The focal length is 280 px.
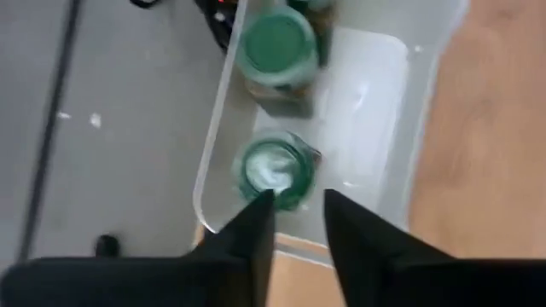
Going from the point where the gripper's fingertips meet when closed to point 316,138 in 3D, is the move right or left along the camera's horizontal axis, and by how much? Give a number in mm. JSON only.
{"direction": "right", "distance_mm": 27}

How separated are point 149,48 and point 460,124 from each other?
1.27 metres

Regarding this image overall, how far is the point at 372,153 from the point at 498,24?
15.0 centimetres

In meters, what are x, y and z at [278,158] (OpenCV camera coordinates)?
(0.002, 0.001, 0.138)

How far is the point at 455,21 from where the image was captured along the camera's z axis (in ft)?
0.76

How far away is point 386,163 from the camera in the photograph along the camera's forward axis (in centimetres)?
23.7

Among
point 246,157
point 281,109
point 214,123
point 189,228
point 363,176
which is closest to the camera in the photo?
point 246,157

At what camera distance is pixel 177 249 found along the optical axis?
1.14 metres

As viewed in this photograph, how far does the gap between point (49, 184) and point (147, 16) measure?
0.88m

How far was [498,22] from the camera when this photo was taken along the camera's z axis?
22.9cm

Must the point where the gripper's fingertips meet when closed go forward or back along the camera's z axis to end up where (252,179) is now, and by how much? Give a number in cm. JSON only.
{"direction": "forward", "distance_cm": 2.9}

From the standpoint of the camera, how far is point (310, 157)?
0.469ft

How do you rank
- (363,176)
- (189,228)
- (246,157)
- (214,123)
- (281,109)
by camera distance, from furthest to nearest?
1. (189,228)
2. (363,176)
3. (281,109)
4. (214,123)
5. (246,157)

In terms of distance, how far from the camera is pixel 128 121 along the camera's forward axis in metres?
1.19

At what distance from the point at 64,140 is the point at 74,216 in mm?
347

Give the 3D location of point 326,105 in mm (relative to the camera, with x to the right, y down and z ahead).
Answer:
(46, -46, 247)

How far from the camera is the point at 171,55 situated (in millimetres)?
1169

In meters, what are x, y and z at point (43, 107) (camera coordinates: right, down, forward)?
(-1.083, -0.231, 1.275)

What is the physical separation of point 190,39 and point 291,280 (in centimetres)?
114.9

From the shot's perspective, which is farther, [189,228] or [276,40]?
[189,228]

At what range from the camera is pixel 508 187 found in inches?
8.81

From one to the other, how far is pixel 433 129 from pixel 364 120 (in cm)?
5.8

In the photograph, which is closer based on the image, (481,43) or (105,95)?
(481,43)

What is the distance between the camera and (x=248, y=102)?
234mm

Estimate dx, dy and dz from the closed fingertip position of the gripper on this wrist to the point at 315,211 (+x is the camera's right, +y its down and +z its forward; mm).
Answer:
(25, 29, 135)

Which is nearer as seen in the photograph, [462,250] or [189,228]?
[462,250]

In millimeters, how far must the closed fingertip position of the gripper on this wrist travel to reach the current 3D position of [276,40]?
88
